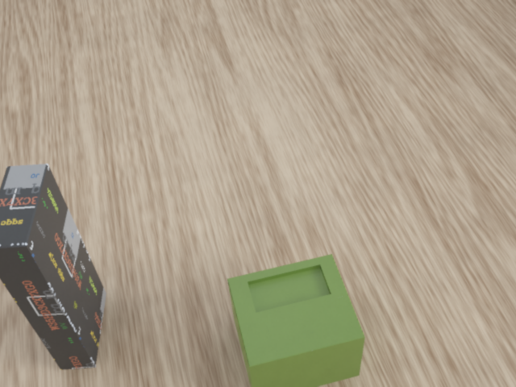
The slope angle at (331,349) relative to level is 89°.
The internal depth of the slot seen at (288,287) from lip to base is 4 mm.
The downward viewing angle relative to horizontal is 49°.
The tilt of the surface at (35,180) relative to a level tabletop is 0°.
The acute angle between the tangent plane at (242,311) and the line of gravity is 90°.
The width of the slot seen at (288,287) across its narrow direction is 25 mm.
